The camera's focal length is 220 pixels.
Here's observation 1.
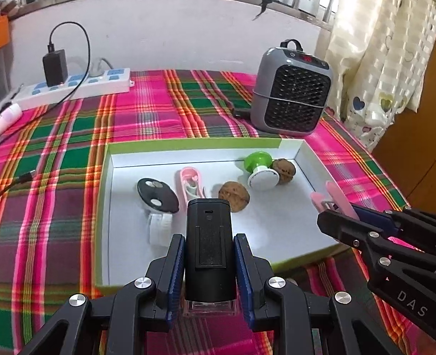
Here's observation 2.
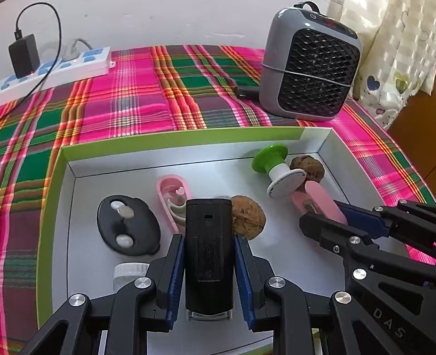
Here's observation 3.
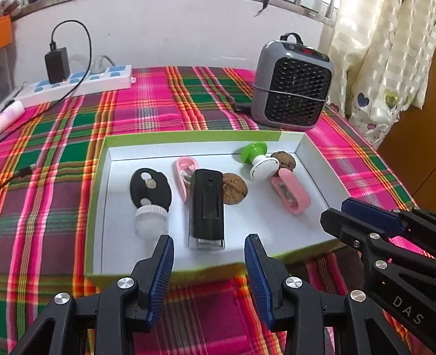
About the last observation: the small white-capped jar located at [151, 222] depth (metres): 0.157
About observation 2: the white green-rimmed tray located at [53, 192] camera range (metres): 0.112
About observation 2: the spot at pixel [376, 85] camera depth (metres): 0.515
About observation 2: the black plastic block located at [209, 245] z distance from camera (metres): 0.106
